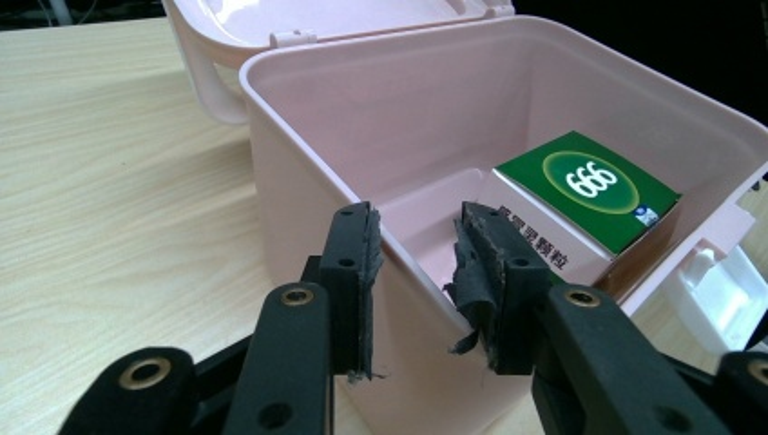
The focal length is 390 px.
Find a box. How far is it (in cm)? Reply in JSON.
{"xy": [580, 200], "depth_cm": 20.5}
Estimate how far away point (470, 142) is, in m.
0.300
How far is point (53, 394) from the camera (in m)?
0.176
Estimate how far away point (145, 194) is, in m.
0.264
